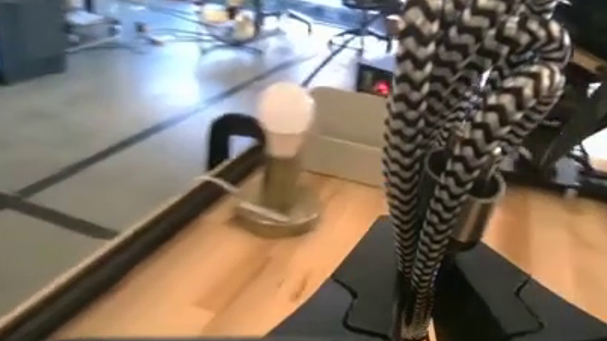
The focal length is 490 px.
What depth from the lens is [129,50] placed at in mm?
4126

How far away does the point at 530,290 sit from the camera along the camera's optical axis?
0.219 feet

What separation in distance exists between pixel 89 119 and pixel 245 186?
256.4 centimetres

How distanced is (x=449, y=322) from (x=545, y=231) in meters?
0.561

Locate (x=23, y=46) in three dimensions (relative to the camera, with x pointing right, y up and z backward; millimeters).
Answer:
(-1721, 779, -3269)

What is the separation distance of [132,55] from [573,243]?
3.995 metres

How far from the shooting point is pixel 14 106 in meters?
2.960

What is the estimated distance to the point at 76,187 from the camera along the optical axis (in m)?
2.221

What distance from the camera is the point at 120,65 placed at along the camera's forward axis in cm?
378.5

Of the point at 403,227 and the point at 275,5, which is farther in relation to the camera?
the point at 275,5

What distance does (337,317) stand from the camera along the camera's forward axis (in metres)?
0.063

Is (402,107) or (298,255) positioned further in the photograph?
(298,255)

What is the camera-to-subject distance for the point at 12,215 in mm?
2002

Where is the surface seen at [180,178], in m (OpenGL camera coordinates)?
(-0.555, -0.036, -2.361)

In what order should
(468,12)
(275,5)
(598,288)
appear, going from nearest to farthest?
(468,12)
(598,288)
(275,5)

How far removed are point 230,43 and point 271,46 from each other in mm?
390

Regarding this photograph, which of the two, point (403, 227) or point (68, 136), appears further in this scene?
point (68, 136)

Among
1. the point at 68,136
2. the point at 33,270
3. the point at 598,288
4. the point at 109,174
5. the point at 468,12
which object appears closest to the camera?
the point at 468,12

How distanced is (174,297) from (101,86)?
322.8 cm

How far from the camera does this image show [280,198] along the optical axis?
21.15 inches

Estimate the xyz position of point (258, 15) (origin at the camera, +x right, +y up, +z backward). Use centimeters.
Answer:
(-36.4, 132.0, -421.9)

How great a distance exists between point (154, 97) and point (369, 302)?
3.401 m

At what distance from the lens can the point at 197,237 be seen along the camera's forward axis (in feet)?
1.688
